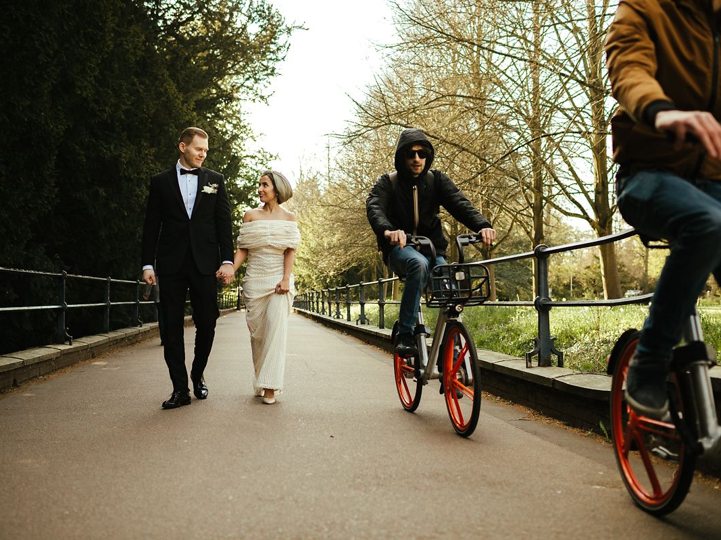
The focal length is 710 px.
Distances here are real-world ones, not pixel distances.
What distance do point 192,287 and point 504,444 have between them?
118 inches

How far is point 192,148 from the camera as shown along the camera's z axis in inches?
237

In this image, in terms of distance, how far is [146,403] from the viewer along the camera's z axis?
6.04 m

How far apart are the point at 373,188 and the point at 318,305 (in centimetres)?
2843

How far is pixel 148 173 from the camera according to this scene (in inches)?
578

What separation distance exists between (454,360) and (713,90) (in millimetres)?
2690

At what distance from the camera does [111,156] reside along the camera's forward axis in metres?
13.9

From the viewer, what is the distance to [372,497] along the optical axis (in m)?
3.27

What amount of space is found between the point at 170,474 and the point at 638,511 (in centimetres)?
225

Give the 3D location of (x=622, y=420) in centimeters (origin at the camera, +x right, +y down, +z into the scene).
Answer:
(119, 69, 325)

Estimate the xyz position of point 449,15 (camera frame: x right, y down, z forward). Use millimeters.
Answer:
(1856, -5348, 14951)

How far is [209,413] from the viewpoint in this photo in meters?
5.52

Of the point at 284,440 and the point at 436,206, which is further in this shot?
the point at 436,206

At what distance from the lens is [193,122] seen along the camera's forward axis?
684 inches

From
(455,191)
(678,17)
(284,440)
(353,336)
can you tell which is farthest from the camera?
(353,336)

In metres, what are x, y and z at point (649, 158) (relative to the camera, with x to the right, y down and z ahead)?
(1.09, -0.42, 2.69)

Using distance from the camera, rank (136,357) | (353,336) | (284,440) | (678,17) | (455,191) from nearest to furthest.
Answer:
(678,17)
(284,440)
(455,191)
(136,357)
(353,336)

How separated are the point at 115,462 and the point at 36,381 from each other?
13.6 feet

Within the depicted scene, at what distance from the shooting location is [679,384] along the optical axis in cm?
269

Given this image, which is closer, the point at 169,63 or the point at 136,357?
the point at 136,357

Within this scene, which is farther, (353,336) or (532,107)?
(353,336)

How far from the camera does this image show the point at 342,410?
18.9 feet

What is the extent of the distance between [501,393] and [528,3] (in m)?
8.05
